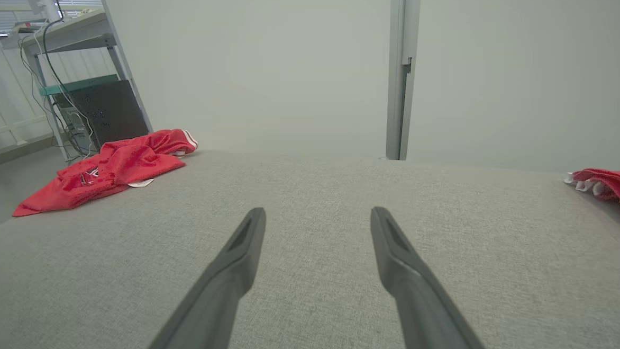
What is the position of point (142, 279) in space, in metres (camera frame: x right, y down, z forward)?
(-0.161, 0.101, 0.245)

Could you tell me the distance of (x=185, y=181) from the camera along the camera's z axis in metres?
0.431

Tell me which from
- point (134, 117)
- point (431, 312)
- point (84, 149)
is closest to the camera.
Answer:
point (431, 312)

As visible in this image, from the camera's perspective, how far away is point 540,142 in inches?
22.97

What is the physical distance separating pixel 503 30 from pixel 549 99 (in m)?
0.177

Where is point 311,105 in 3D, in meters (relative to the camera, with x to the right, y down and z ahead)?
(0.004, -0.207, 0.803)

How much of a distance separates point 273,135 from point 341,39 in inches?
14.51

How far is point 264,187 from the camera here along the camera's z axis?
379 millimetres

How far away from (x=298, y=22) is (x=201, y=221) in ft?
2.030

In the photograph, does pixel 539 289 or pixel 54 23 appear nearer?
pixel 539 289

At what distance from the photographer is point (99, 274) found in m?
0.259

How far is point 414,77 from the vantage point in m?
0.651

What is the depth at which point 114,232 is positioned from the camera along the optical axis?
319mm

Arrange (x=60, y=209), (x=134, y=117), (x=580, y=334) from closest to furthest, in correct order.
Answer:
(x=580, y=334), (x=60, y=209), (x=134, y=117)

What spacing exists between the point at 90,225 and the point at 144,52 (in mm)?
871

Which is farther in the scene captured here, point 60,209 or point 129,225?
point 60,209

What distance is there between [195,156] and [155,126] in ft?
2.308

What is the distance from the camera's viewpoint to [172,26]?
878 millimetres

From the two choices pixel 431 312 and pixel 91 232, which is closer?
pixel 431 312

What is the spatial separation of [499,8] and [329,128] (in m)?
0.474

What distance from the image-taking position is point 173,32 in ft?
2.910

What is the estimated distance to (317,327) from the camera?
18.2cm

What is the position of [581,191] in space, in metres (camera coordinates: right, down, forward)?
(0.338, 0.020, 0.307)
